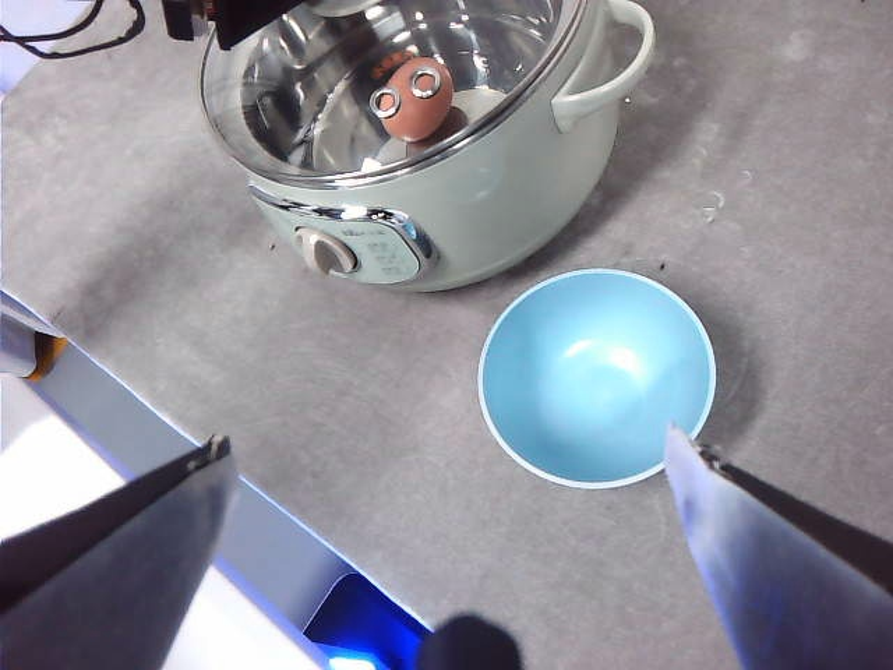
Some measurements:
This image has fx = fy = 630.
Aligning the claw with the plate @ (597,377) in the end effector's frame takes 8 centimetres right and 9 centimetres down.
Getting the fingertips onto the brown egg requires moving 2 centimetres left, 6 centimetres up and 31 centimetres forward.
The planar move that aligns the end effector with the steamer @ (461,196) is 0 centimetres right and 2 centimetres up.
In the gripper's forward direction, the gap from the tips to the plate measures 22 centimetres.
